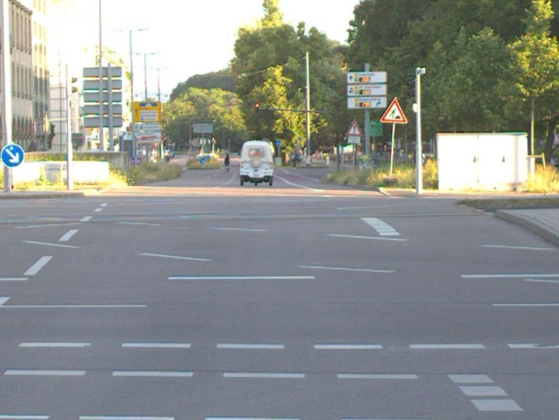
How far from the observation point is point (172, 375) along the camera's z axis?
14615 mm

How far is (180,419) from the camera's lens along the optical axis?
12.4m

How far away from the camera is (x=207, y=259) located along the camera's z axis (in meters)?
26.0

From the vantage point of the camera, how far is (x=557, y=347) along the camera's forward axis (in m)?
16.5

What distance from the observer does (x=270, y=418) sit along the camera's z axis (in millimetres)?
12521

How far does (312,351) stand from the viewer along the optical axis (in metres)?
16.2

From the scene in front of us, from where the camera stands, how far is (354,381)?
14408mm

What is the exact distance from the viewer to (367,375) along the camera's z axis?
584 inches
